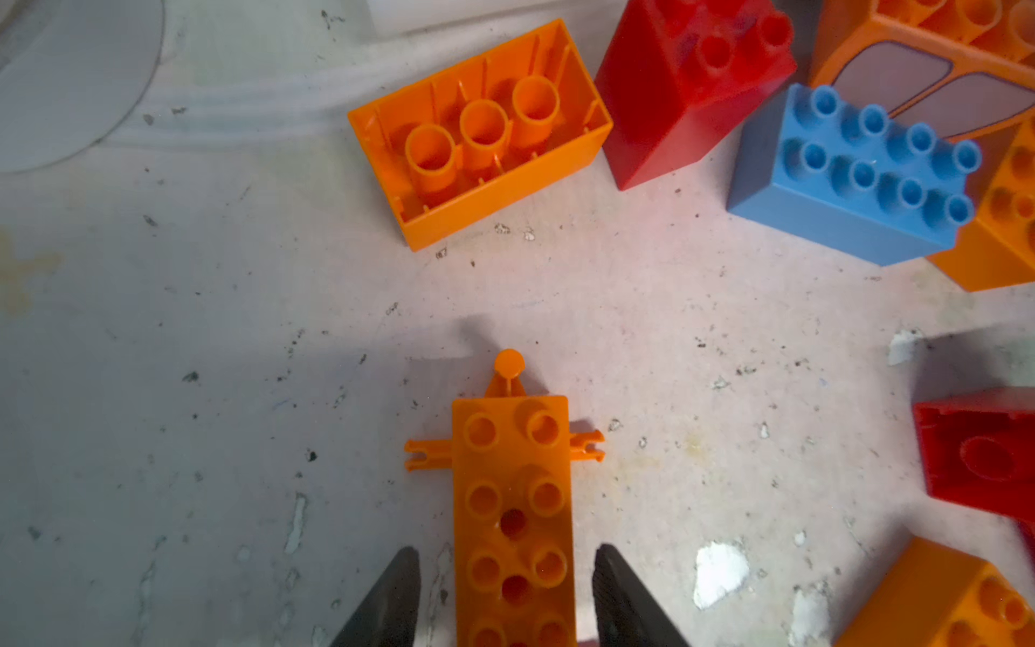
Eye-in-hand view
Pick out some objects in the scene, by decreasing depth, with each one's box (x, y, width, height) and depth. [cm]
- blue toy block: [728, 84, 254, 182]; 10.8 cm
- orange toy block: [349, 20, 264, 231]; 9.8 cm
- red toy block: [596, 0, 200, 190]; 8.6 cm

